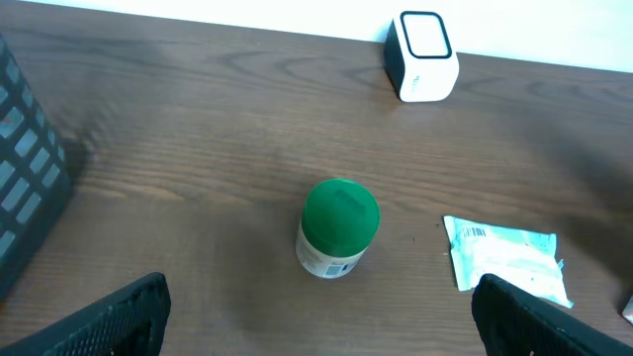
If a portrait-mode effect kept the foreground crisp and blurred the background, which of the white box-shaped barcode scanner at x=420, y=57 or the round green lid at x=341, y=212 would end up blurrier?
The white box-shaped barcode scanner
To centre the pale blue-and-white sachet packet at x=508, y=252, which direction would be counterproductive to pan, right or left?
Left
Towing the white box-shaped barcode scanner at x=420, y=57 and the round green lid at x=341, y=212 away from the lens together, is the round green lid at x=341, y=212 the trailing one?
Yes
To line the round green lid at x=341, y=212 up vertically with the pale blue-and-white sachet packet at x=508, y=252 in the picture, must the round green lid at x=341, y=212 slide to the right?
Yes
